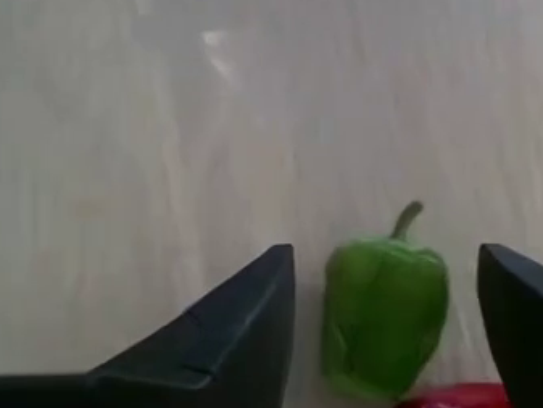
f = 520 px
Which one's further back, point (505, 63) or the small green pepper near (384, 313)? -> point (505, 63)
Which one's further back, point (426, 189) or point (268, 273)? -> point (426, 189)
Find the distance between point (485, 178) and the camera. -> roughly 132 mm
